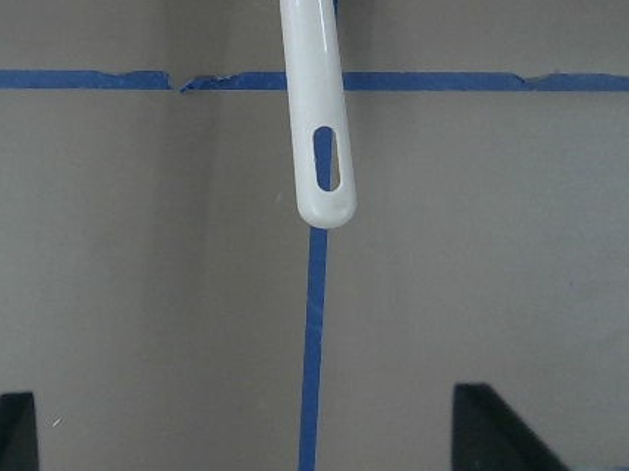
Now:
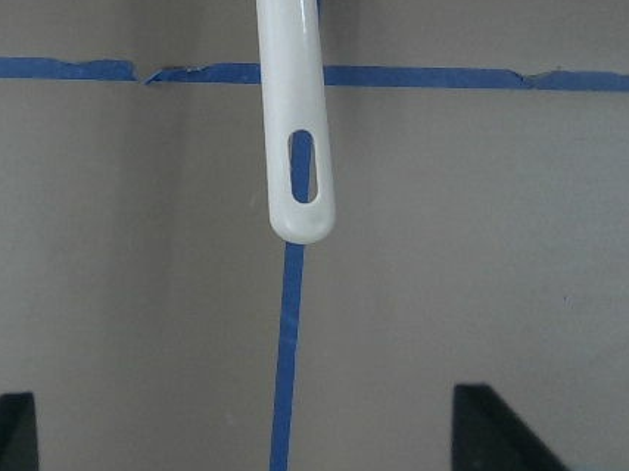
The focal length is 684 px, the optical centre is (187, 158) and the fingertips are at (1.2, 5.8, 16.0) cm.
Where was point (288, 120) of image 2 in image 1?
[312, 118]
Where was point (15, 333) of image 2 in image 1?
[62, 323]
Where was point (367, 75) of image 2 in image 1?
[381, 80]
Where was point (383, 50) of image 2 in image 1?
[395, 57]
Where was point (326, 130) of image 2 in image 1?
[346, 127]
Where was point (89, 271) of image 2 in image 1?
[129, 265]
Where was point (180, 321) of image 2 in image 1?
[213, 311]
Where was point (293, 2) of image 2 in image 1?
[314, 14]
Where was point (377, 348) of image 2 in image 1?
[397, 334]
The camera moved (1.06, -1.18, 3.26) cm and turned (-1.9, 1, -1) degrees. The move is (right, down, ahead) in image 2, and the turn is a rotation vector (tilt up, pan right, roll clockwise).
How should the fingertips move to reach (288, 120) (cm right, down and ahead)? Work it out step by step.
In image 1: (312, 118)
Lens distortion: small
Corrected for the turn = (312, 118) rotated by (1.9, -1, 1) degrees = (301, 97)
Parallax in y = 97 - 120 = -23 px
Pixels from centre = 97 - 158 = -61 px
Depth = (focal length * move down - pixels from centre * move ahead) / parallax = (684 * (-1.18) - (-61) * 3.26) / (-23) = (-807.12 - (-198.86)) / (-23) = -608.26 / (-23) = 26.4 cm
Right of the camera = (x - centre x) * depth / focal length = (288 - 187) * 26.4 / 684 = 3.9 cm
Down from the camera = (y - centre y) * depth / focal length = (120 - 158) * 26.4 / 684 = -1.5 cm
From the fingertips = (right, down, depth) - fingertips = (3.9, -1.5, 26.4) - (1.2, 5.8, 16.0) = (2.7, -7.3, 10.4) cm
Between the fingers? no
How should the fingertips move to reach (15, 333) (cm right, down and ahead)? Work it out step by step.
In image 1: (62, 323)
Lens distortion: small
Corrected for the turn = (62, 323) rotated by (1.9, -1, 1) degrees = (48, 297)
Parallax in y = 297 - 333 = -36 px
Pixels from centre = 297 - 158 = 139 px
Depth = (focal length * move down - pixels from centre * move ahead) / parallax = (684 * (-1.18) - 139 * 3.26) / (-36) = (-807.12 - 453.14) / (-36) = -1260.26 / (-36) = 35.0 cm
Right of the camera = (x - centre x) * depth / focal length = (15 - 187) * 35.0 / 684 = -8.8 cm
Down from the camera = (y - centre y) * depth / focal length = (333 - 158) * 35.0 / 684 = 9.0 cm
From the fingertips = (right, down, depth) - fingertips = (-8.8, 9.0, 35.0) - (1.2, 5.8, 16.0) = (-10.0, 3.2, 19.0) cm
Between the fingers? no
